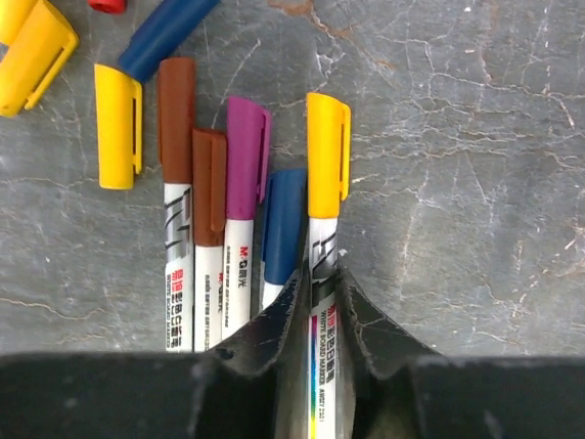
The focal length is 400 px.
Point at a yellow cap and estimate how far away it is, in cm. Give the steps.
Position in the image: (328, 116)
Edges: (328, 96), (328, 218)
Span in pixels = 218 − 96 = 122 px
Actual span ≈ 4.0 cm
Depth = focal length × actual span ÷ span in pixels = 400 × 4.0 ÷ 122 = 13.1 cm
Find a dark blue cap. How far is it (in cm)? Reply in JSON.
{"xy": [182, 10], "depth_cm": 12.8}
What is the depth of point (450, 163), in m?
0.14
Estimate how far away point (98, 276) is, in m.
0.16
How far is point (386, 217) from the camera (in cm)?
14.7
